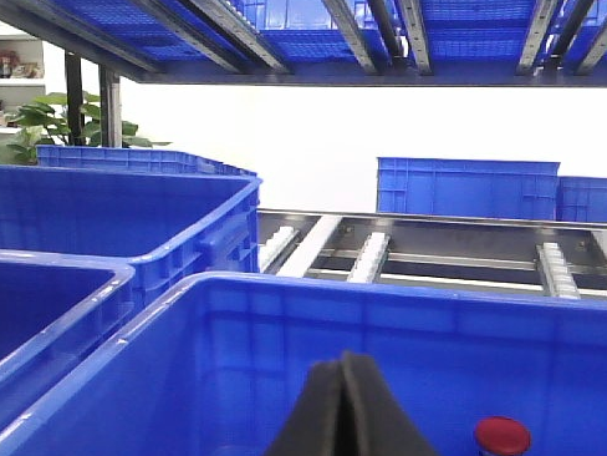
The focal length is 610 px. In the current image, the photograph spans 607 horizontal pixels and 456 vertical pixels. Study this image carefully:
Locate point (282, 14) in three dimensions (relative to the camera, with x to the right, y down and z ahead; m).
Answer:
(-0.056, -0.595, 1.729)

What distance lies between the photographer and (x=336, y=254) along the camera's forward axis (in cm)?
114.2

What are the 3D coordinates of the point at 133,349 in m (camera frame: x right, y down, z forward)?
(-0.111, 0.079, 0.406)

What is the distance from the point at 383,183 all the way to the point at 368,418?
1.47 m

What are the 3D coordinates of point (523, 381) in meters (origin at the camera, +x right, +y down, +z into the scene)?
(0.164, 0.115, 0.450)

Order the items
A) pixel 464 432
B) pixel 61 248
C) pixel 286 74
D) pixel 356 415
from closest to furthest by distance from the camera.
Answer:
pixel 356 415 → pixel 464 432 → pixel 61 248 → pixel 286 74

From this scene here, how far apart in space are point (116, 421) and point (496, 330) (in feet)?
0.88

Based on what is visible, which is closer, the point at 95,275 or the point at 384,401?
the point at 384,401

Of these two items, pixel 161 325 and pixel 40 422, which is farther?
pixel 161 325

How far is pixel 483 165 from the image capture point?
151.4 centimetres

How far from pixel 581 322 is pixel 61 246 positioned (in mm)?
742

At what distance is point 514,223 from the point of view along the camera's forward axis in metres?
1.11

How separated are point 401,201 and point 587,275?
59.2 centimetres

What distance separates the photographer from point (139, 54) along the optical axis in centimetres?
206.5

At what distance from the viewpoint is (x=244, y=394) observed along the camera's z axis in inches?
20.33

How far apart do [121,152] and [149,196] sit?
2.879 feet

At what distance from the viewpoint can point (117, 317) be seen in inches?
19.41

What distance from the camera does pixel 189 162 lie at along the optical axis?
66.39 inches

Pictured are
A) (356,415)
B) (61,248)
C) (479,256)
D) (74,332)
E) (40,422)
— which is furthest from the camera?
(479,256)

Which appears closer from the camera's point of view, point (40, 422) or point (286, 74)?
point (40, 422)

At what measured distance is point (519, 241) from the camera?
109.9 cm

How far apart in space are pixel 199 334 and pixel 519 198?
119.6 centimetres

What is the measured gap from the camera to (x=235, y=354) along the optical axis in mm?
507
